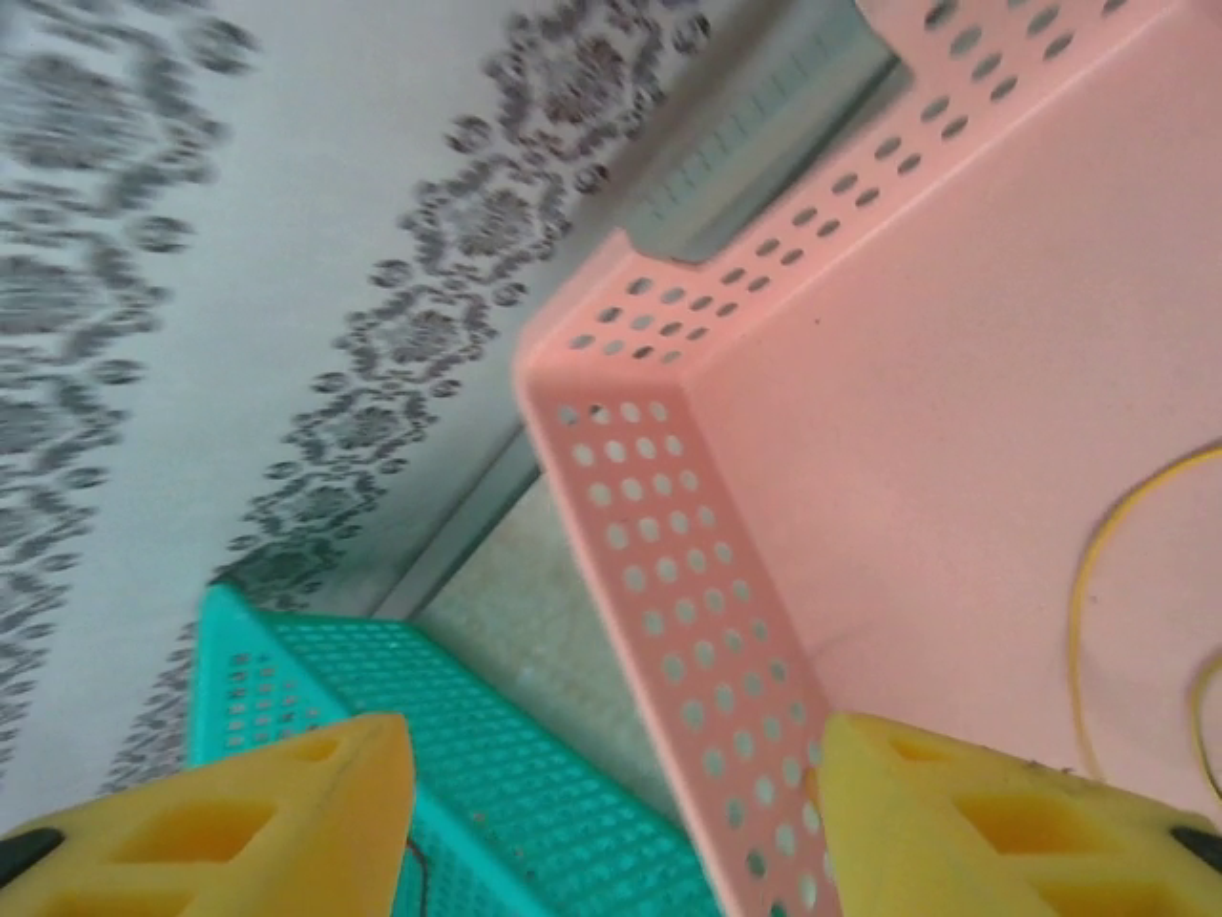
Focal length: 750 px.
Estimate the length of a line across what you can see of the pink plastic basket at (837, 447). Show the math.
Real size: about 17.7 cm
Opposite edges: (543, 458), (1167, 458)
Size in pixels = 1167 - 543 = 624 px
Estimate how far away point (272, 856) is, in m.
0.061
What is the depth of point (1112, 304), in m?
0.207
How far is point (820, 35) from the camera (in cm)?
17.8
